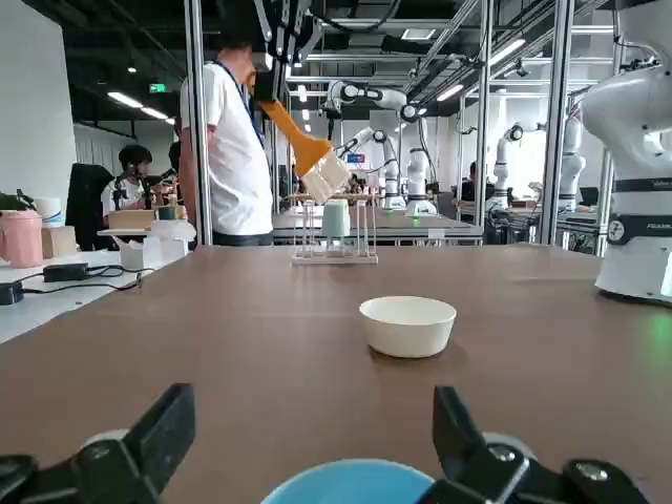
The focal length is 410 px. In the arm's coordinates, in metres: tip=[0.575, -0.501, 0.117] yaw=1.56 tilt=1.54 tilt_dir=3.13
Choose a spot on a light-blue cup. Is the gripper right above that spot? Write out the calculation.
Light-blue cup: at (358, 480)
Spot straight below the gripper: (318, 474)
Offset right in the picture ~ 0.015 m
Offset up in the picture ~ -0.002 m
Picture right, in the arm's axes = (cos(yaw), sin(yaw)) = (cos(1.56), sin(1.56)) = (0.011, 1.000)
Picture up, in the arm's axes = (-sin(yaw), cos(yaw)) = (-1.000, 0.011)
Move = offset right * picture right + offset up * picture up = 0.015 * (0.011, 1.000) + (-0.002) * (-1.000, 0.011) = (0.002, 0.015) m
Target = tip + move = (0.575, -0.501) + (0.002, 0.015) = (0.577, -0.486) m
Distance to move = sqrt(0.002**2 + 0.015**2) = 0.015 m
Lined up (within 0.02 m)? 0.015 < 0.02, so yes
